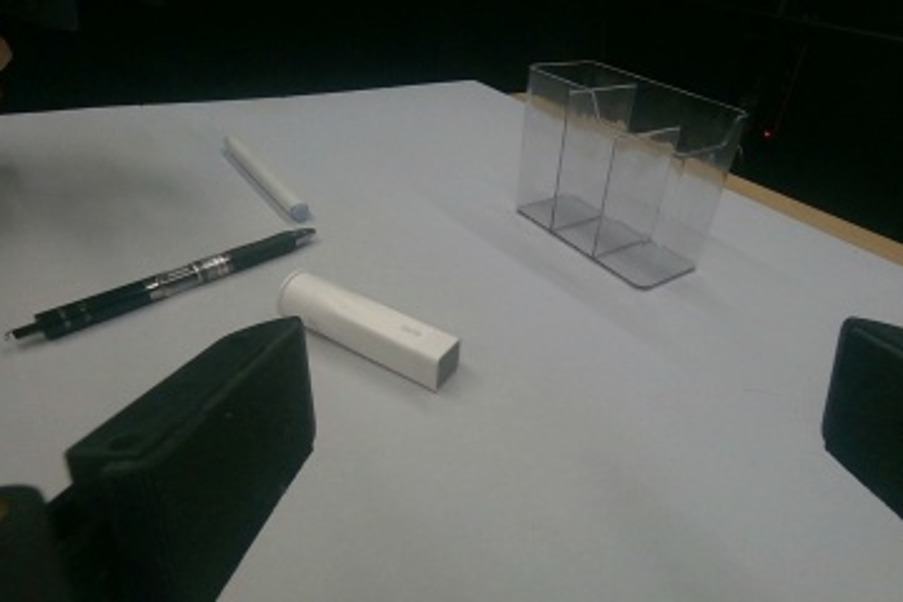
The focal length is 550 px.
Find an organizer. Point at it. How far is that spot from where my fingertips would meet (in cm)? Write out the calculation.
Where the fingertips would meet: pixel (552, 342), depth ≈ 11.2 cm
Organizer: pixel (628, 146), depth ≈ 29.8 cm
Ahead = object depth − fingertip depth = 29.8 − 11.2 = 18.6 cm
Right of the fingertips ≈ 5.7 cm
Down from the fingertips ≈ -9.4 cm
Distance = √(ahead² + right² + down²) = √(18.6² + 5.7² + (-9.4)²) = 21.6 cm
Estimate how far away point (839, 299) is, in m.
0.340
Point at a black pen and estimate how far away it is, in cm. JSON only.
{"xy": [104, 307], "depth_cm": 25.2}
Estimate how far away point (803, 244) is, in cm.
40.1
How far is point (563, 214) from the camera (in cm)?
35.9
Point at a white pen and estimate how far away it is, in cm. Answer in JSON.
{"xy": [284, 196], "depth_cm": 36.0}
